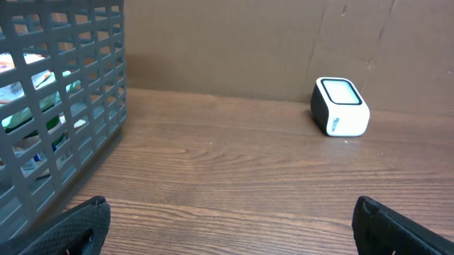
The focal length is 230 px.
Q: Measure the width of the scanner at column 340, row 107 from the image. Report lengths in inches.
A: about 4.5 in
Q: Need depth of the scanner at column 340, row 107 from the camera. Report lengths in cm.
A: about 45.7 cm
